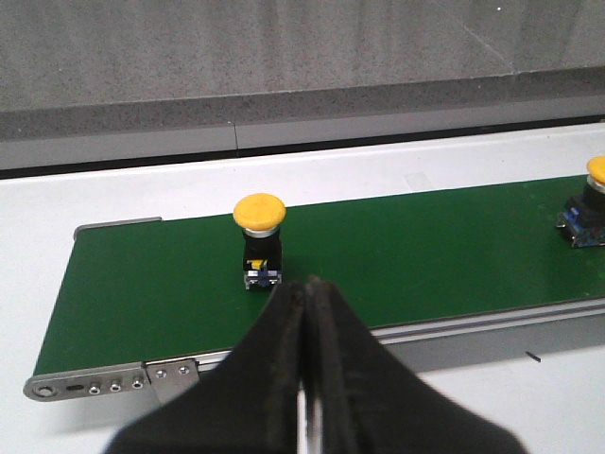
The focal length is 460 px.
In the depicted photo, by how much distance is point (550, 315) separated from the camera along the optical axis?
1.198ft

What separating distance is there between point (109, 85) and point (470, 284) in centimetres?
48.8

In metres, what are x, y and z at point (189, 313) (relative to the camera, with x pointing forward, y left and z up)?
(0.357, 0.087, -0.083)

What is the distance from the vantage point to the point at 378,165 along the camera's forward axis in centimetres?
62.5

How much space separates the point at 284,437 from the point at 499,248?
382 millimetres

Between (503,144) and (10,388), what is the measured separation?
638 mm

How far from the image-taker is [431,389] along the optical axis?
0.230 feet

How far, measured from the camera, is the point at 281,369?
0.250 ft

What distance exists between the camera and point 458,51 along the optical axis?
67.1cm

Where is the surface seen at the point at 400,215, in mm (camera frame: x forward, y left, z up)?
(442, -93, -9)

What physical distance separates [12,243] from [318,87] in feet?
1.30

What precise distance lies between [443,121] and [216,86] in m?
0.32

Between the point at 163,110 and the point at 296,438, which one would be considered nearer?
the point at 296,438

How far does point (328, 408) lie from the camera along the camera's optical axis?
0.07 metres

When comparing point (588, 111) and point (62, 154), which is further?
point (588, 111)

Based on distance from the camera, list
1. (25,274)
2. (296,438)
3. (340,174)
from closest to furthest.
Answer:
(296,438) < (25,274) < (340,174)

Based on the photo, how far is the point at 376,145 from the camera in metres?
0.68

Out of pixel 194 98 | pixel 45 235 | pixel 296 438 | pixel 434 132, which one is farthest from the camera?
pixel 434 132

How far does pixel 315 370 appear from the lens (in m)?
0.09

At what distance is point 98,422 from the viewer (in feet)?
1.18

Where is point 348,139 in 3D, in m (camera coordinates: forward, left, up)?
(0.661, -0.064, 0.095)

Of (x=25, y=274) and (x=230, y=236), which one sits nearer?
(x=230, y=236)

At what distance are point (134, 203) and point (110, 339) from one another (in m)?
0.26
